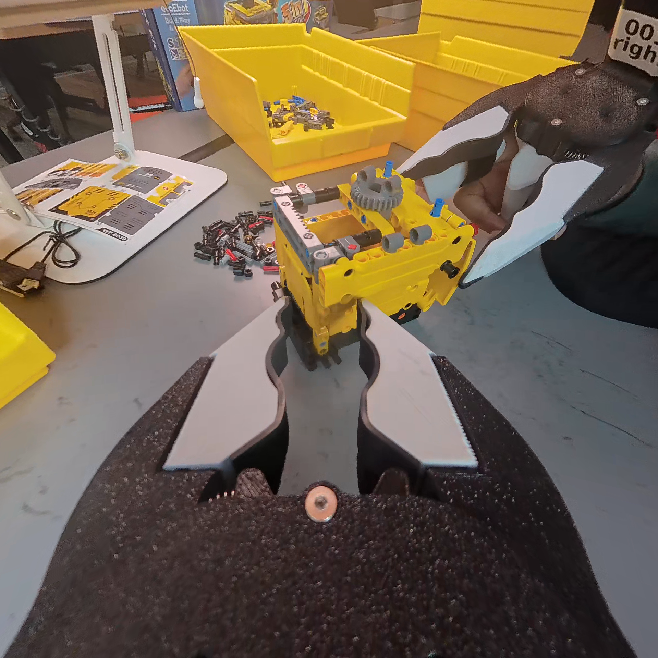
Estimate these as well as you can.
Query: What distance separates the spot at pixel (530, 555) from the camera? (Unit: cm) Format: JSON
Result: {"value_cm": 4.9}
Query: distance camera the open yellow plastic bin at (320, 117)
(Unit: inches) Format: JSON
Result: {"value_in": 18.3}
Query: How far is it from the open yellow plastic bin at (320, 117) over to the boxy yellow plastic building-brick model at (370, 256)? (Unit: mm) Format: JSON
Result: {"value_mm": 465}
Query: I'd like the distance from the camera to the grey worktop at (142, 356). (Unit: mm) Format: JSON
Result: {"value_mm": 200}
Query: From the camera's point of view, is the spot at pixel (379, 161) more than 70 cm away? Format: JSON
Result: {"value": false}
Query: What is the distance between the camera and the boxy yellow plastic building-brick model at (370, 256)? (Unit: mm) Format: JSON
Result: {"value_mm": 131}
